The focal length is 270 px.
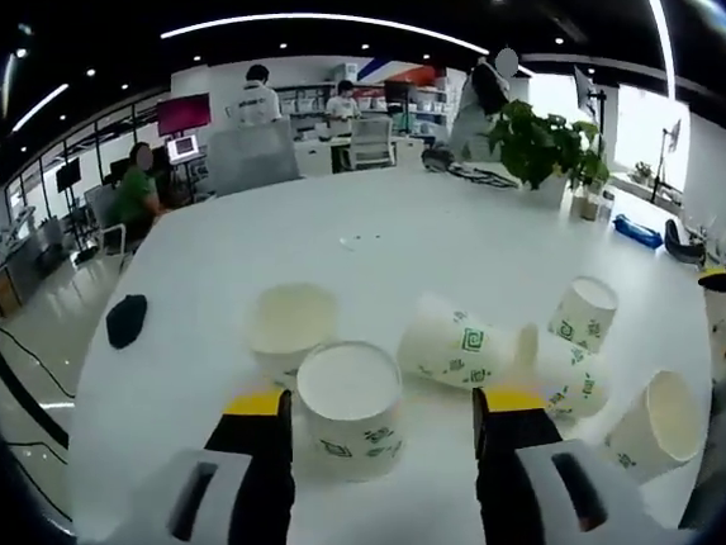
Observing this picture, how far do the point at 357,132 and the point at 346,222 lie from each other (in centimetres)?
255.8

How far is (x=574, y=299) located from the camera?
172 millimetres

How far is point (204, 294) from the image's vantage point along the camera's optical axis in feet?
1.106

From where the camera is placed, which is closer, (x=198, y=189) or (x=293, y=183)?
(x=293, y=183)

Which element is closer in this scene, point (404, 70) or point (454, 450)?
point (454, 450)

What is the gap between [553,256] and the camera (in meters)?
0.389

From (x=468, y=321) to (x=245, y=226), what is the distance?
1.737ft

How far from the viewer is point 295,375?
0.157m

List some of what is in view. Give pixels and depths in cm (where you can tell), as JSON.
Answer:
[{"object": "potted plant", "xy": [545, 152], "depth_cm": 53.5}, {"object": "upside-down cup", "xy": [585, 313], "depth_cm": 16.0}, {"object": "white table", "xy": [387, 235], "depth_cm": 47.5}, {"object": "tilted cup", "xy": [659, 421]}]

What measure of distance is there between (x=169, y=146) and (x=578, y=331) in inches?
118.60

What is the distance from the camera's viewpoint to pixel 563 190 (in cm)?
62.3

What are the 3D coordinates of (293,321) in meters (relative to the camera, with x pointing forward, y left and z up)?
(0.169, 0.045, -0.032)

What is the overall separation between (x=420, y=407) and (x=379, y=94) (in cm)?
594.9

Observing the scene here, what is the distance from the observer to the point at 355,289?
0.337 meters

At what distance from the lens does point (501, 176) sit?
3.038ft

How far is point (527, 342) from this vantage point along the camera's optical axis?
0.162 meters

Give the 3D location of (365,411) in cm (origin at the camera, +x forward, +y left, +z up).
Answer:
(11.1, 0.0, -6.3)

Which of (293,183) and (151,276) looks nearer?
(151,276)
